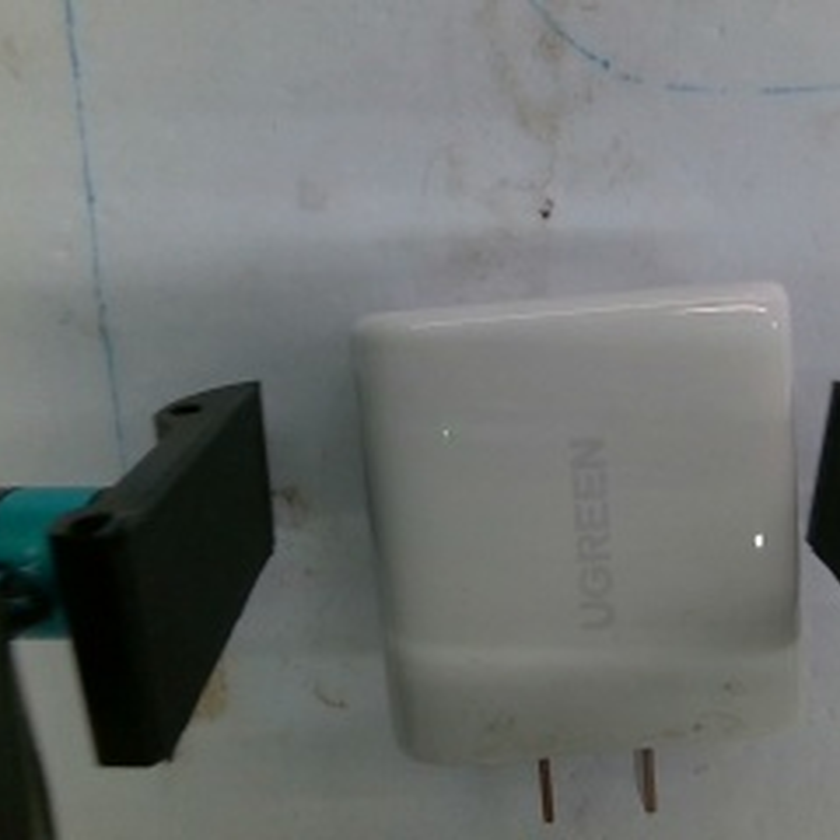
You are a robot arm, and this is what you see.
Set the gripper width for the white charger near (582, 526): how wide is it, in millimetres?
approx. 44 millimetres
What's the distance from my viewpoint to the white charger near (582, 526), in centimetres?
approx. 7.8 centimetres
